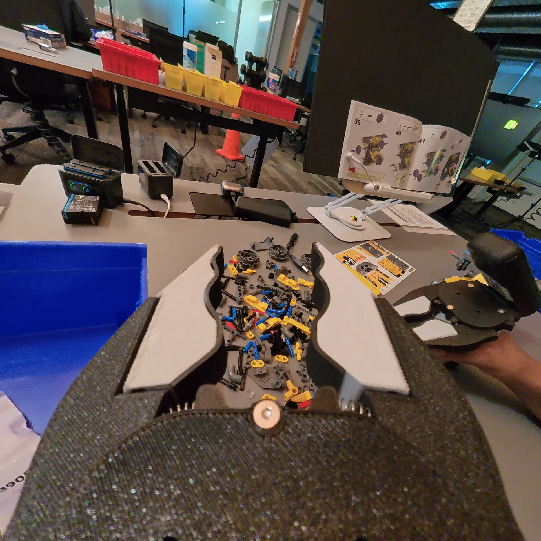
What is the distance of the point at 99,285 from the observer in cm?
21.2

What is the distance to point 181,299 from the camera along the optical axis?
91 millimetres

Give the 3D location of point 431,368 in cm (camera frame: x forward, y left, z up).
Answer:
(6.6, -4.7, -2.9)

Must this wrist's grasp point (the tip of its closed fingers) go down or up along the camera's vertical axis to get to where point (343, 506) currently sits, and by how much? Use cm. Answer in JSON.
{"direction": "down", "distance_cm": 5.6}

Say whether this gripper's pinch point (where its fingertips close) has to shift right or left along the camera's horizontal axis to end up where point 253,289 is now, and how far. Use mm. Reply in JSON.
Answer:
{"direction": "left", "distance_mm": 27}

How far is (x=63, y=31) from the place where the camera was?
1.632 metres

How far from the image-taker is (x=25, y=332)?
21.4 cm

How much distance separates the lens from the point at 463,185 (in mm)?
3610

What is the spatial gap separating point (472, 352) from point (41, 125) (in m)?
2.717

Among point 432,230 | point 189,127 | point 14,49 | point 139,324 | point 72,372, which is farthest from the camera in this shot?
point 189,127

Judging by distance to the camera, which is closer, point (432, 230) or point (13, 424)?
point (13, 424)

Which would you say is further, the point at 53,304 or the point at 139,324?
the point at 53,304

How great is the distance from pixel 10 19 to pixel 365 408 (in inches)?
112.56

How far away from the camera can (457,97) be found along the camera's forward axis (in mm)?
481

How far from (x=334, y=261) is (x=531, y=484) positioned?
369 millimetres

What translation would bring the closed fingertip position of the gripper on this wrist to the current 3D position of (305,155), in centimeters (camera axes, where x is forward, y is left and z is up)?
(24.3, -6.1, 18.5)

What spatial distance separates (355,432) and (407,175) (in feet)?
1.889

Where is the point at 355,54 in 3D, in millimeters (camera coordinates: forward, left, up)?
(368, -138, 350)

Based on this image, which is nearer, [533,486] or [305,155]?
[533,486]

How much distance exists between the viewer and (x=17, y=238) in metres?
0.297

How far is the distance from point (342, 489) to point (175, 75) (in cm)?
174.1

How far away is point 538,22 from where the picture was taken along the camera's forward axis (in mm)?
3624

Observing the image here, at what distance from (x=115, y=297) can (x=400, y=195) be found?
54.7 cm

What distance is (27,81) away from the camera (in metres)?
1.061

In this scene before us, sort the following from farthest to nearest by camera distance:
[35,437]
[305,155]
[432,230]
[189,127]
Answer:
[189,127], [432,230], [305,155], [35,437]

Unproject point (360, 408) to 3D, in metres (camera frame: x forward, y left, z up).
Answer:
(0.065, -0.026, -0.039)

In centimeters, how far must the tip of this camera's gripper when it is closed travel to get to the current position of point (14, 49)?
168.9
